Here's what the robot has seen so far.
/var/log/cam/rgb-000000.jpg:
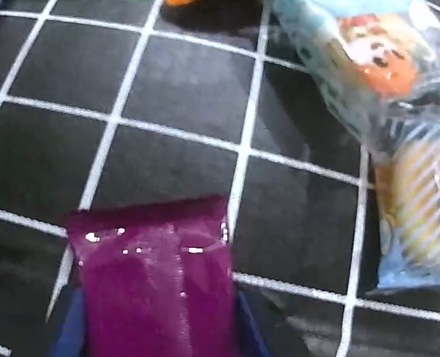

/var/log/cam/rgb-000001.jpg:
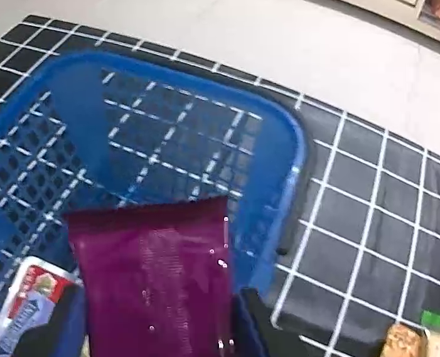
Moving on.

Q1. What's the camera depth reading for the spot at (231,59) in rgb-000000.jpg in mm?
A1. about 143 mm

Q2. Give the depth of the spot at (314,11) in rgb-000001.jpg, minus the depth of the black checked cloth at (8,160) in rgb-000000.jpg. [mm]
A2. 1093 mm

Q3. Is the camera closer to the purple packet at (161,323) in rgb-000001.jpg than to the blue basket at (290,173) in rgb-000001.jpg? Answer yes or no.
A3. yes

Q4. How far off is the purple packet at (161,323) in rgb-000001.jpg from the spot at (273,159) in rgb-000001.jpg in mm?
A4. about 119 mm

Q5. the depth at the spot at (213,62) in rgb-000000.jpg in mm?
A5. about 142 mm

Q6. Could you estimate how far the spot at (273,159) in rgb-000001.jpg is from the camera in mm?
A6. about 203 mm

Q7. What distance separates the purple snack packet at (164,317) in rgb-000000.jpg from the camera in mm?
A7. about 103 mm

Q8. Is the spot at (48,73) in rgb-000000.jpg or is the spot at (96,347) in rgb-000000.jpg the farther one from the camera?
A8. the spot at (48,73) in rgb-000000.jpg

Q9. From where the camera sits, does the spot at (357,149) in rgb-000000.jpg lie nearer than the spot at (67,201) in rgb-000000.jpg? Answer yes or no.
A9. no

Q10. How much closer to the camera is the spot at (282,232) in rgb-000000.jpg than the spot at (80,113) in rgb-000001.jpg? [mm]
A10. 119 mm

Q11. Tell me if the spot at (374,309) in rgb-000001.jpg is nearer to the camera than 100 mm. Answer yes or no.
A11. no

